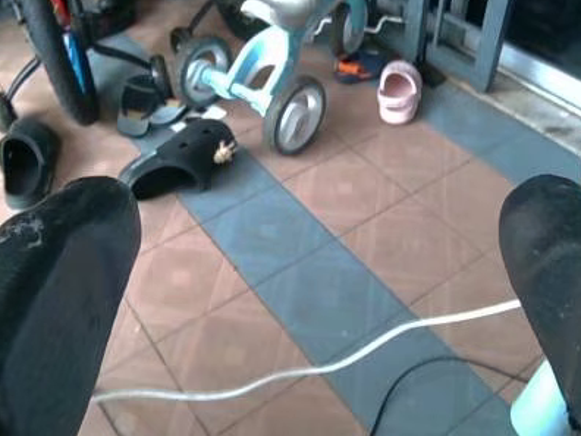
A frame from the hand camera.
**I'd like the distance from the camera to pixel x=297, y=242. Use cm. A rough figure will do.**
About 115 centimeters

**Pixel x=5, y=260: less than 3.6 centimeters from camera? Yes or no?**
No

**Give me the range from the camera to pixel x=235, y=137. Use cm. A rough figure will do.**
About 136 centimeters

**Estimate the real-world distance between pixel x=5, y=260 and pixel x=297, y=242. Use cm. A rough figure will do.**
About 109 centimeters

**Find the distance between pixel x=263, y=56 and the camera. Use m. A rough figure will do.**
About 1.33 meters

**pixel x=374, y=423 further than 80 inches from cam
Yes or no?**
No

